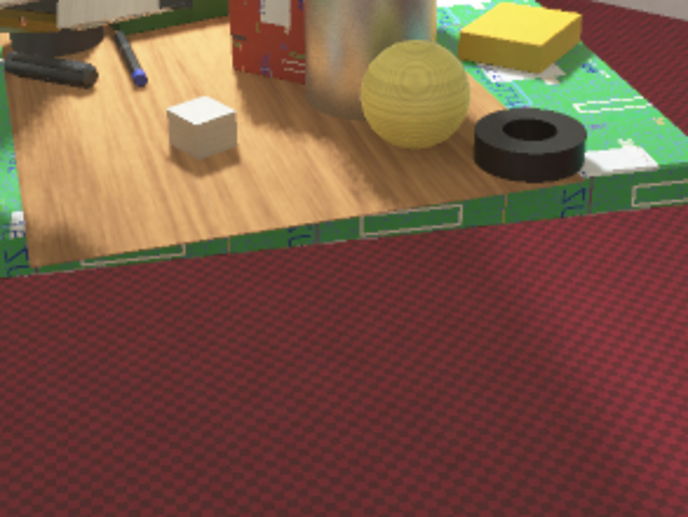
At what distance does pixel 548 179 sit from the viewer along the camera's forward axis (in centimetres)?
70.6

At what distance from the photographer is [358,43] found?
0.757m

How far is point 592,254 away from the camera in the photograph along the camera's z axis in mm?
2398

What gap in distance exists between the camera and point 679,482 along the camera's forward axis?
184.0 centimetres

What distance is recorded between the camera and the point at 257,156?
2.430 ft

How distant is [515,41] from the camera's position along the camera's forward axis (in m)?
0.846

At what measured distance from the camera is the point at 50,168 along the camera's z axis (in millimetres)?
730

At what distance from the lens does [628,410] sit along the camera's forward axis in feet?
6.512
